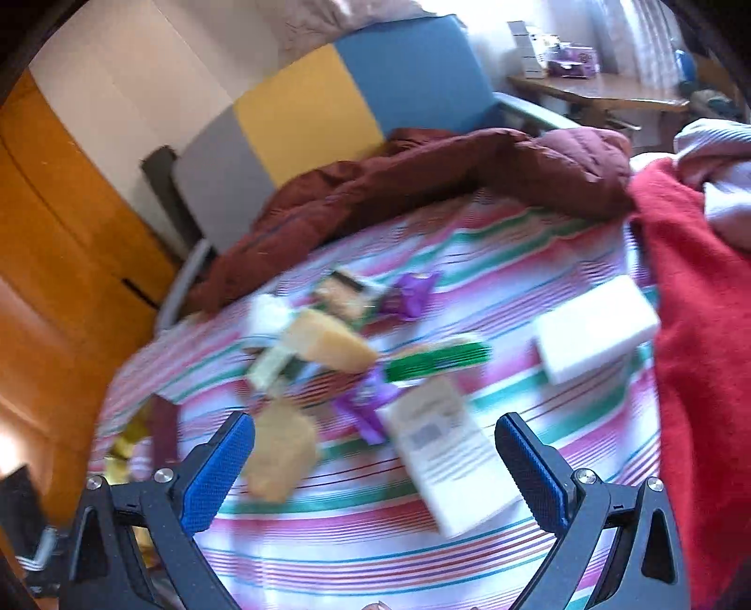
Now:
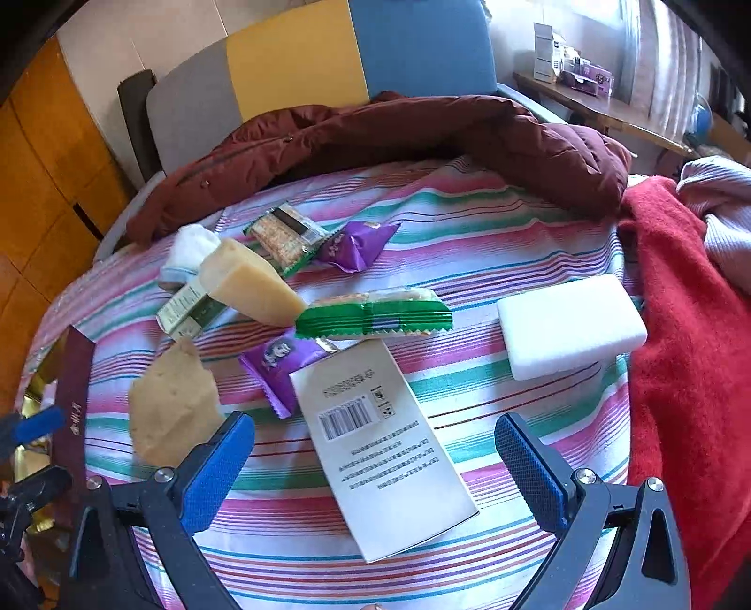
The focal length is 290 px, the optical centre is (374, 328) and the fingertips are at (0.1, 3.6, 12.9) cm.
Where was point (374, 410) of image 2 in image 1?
[444, 426]
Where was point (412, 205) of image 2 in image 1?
[449, 248]
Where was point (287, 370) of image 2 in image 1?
[374, 407]
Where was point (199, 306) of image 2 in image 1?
[286, 365]
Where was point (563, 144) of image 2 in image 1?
[562, 162]
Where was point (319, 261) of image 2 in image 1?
[381, 313]
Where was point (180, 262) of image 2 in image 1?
[260, 329]
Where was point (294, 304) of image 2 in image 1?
[369, 354]
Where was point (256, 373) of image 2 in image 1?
[348, 413]
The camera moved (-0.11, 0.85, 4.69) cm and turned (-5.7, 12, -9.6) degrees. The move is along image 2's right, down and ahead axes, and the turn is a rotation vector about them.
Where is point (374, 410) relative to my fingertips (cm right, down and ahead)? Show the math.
Match in image 1: (444, 426)
Lens distortion: too large to triangulate
Estimated depth ≈ 12.1 cm
Right of the camera = (x - centre x) × depth / focal length = (374 - 374) × 12.1 / 290 = 0.0 cm
Down from the camera = (y - centre y) × depth / focal length = (410 - 328) × 12.1 / 290 = 3.4 cm
From the fingertips = (right, down, depth) - fingertips = (0.0, 3.4, 12.1) - (0.1, 3.6, 12.9) = (-0.1, -0.2, -0.8) cm
Would closing now pinch that exact spot? yes
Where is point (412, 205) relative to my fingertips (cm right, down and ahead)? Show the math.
Match in image 1: (449, 248)
Lens distortion: too large to triangulate
Estimated depth ≈ 25.0 cm
Right of the camera ≈ 3.5 cm
Down from the camera ≈ -11.5 cm
From the fingertips = (right, down, depth) - fingertips = (3.5, -11.5, 25.0) - (0.1, 3.6, 12.9) = (3.4, -15.1, 12.1) cm
Would closing now pinch that exact spot? no
